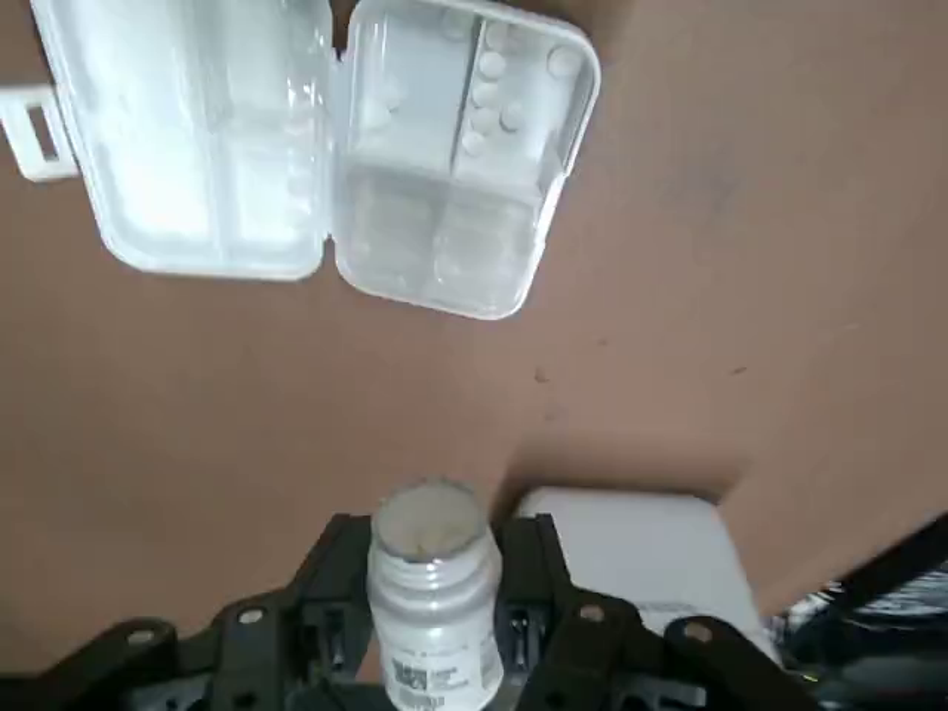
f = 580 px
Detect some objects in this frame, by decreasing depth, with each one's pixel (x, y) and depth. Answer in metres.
white plastic box: [674, 557], 0.344 m
white plastic box: [436, 154], 0.189 m
white pill: [473, 142], 0.186 m
white pill: [483, 120], 0.182 m
white pill: [375, 114], 0.182 m
white pill: [511, 117], 0.181 m
white pill: [485, 95], 0.176 m
white pill: [492, 65], 0.169 m
white pill: [563, 61], 0.165 m
white pill: [496, 33], 0.161 m
white pill: [456, 25], 0.161 m

